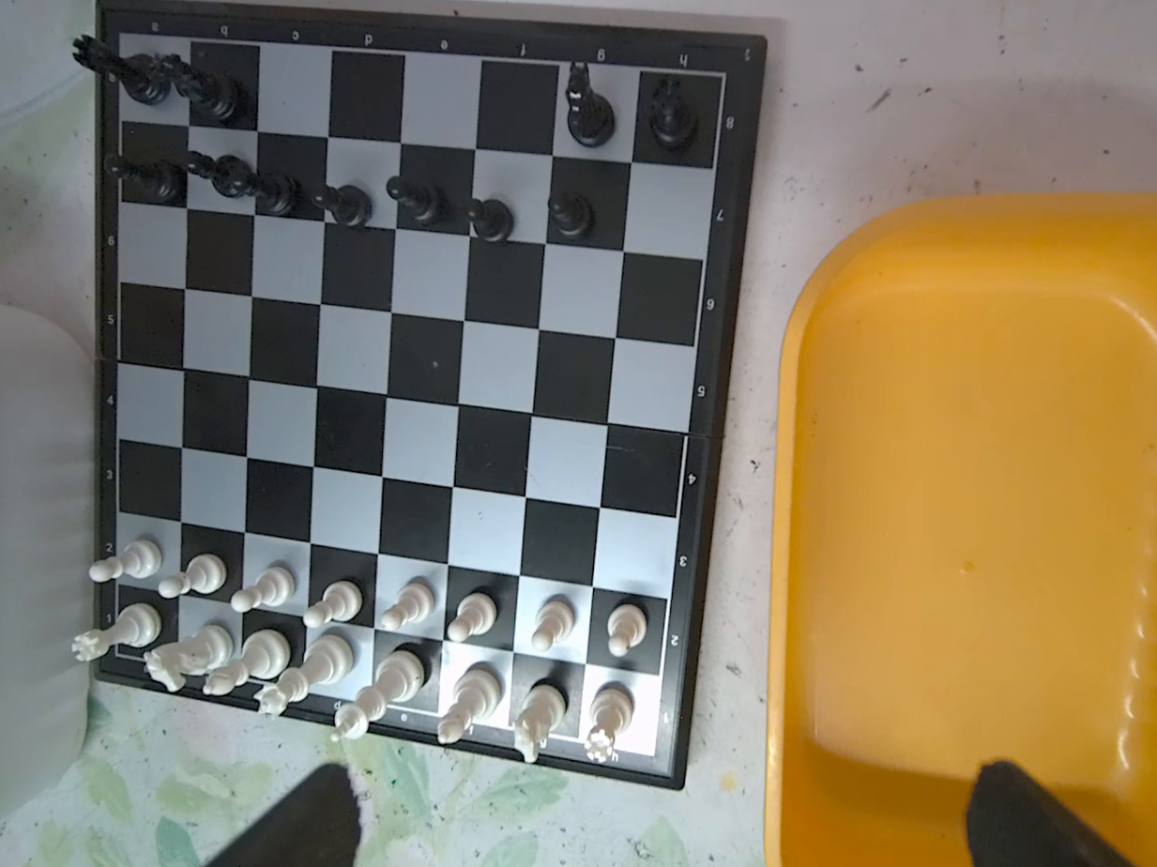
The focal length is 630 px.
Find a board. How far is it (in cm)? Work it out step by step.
Location: (416, 351)
Edge pixels: (98, 346), (724, 413)
Size in the image = sqrt((724 - 98)^2 + (413 - 346)^2) = 630 px
Physical size: about 27.8 cm
Depth = focal length * physical size / size in the image = 630 * 27.8 / 630 = 27.8 cm
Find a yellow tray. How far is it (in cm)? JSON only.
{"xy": [1049, 478], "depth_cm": 25.0}
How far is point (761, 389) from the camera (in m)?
0.263
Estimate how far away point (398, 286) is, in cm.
26.1
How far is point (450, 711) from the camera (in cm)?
25.0
